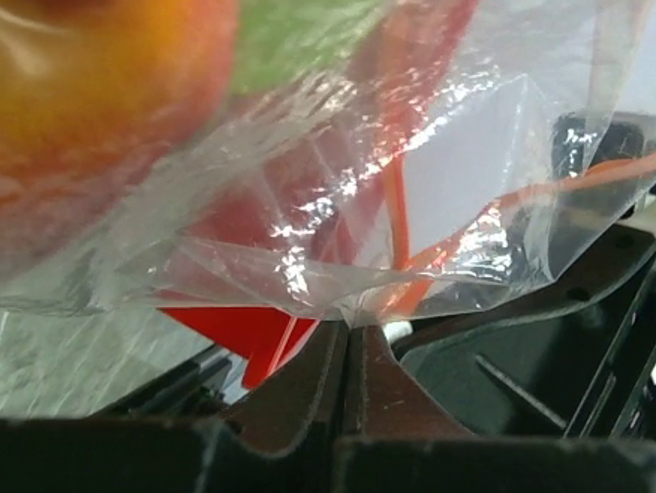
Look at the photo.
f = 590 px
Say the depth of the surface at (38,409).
26.5 cm
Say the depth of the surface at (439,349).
16.1 cm
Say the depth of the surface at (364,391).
9.0 cm
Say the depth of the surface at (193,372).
49.1 cm
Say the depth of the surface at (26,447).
3.4 cm
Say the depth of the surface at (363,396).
8.8 cm
